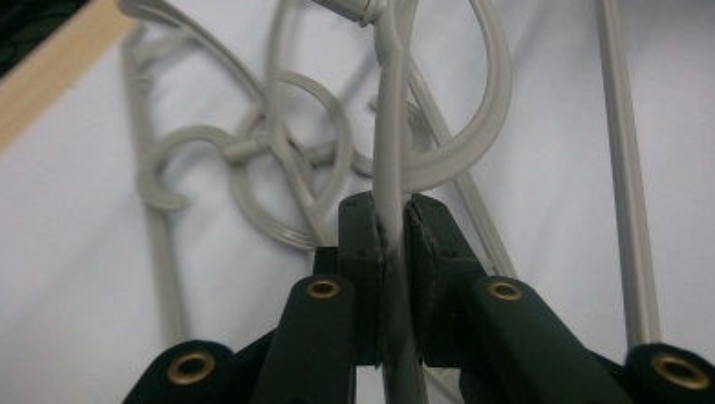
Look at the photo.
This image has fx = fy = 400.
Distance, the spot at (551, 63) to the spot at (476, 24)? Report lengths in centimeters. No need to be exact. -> 7cm.
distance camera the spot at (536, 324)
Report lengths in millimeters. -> 63mm.
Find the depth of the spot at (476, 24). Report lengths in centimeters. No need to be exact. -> 31cm.
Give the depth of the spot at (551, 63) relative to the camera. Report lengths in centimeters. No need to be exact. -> 29cm.
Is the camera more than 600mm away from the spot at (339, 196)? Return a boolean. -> False
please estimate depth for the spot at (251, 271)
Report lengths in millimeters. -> 238mm.
